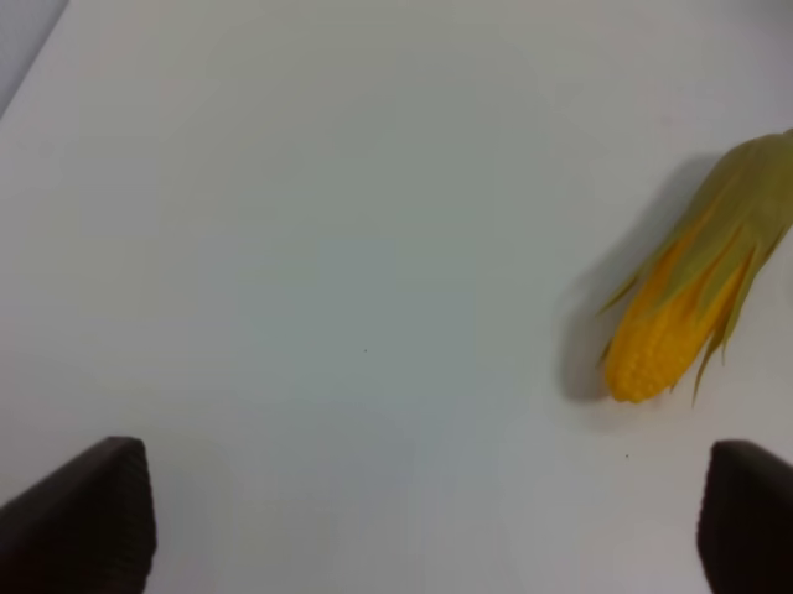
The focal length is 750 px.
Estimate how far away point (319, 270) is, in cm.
42.0
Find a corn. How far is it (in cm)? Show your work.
Position in the image: (683, 311)
Edge pixels: (663, 240), (748, 290)
Span in the image = √((748 - 663)² + (290 - 240)²) = 99 px
Actual span ≈ 4.7 cm
Depth = focal length × actual span / span in the image = 750 × 4.7 / 99 = 35.6 cm
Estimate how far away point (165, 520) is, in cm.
34.7
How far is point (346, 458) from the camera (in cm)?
36.6
